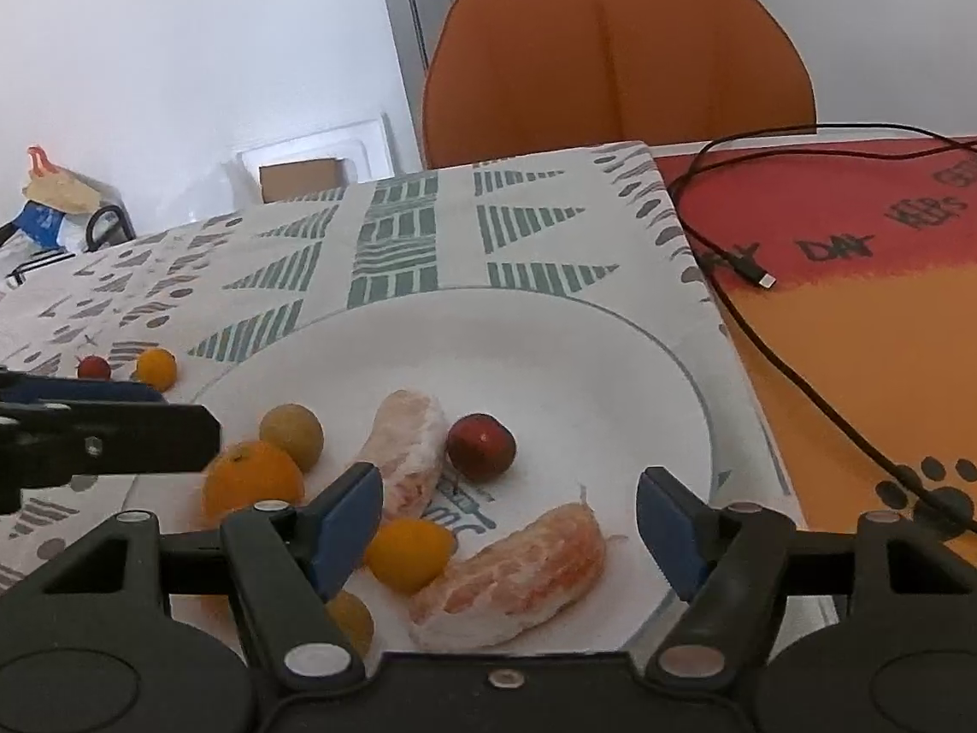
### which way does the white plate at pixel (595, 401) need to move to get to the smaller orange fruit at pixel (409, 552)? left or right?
left

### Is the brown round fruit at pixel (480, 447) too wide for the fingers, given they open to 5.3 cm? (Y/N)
N

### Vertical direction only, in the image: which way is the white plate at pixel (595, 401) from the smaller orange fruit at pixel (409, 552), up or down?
up

